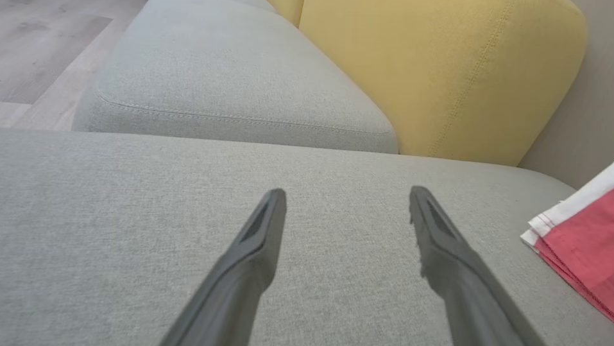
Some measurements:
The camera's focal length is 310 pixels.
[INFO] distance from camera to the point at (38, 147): 28.4 centimetres.
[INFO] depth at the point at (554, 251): 28.0 centimetres.
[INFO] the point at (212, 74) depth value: 55.9 centimetres.
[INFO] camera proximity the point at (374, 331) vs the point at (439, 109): The point at (374, 331).
